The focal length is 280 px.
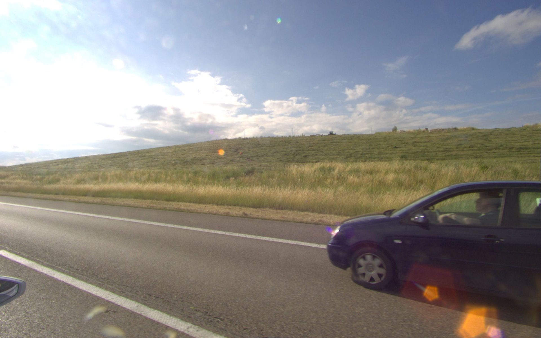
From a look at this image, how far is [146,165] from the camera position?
58.3 meters

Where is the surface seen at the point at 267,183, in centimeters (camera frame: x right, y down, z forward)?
(-30, 81, 2457)

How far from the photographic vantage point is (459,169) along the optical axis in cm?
2424

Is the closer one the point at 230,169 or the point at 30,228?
the point at 30,228

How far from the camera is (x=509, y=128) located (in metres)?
57.7

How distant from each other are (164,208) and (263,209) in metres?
4.90

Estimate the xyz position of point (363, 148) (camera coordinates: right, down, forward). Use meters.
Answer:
(16.17, -4.26, 48.08)

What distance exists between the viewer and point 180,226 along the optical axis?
28.3 ft

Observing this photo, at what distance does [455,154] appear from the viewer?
1383 inches

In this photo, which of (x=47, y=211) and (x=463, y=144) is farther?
(x=463, y=144)

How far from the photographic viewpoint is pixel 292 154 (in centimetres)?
4856

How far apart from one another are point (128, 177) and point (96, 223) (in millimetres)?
31760

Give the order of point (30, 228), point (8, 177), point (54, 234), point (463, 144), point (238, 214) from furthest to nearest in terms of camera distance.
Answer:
point (8, 177) → point (463, 144) → point (238, 214) → point (30, 228) → point (54, 234)

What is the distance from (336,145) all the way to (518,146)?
2885cm

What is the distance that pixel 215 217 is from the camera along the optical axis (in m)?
10.6

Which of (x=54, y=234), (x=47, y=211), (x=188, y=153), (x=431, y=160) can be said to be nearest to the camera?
(x=54, y=234)

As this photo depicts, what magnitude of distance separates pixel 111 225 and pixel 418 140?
54605mm

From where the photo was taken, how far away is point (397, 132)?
7495 cm

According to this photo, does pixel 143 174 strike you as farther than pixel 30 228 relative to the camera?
Yes

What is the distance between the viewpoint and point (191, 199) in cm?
1718

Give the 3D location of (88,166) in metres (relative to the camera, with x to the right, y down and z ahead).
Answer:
(-45.27, -1.74, 68.78)

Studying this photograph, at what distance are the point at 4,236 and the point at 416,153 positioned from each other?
42.0 meters

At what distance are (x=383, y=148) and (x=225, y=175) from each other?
91.4ft
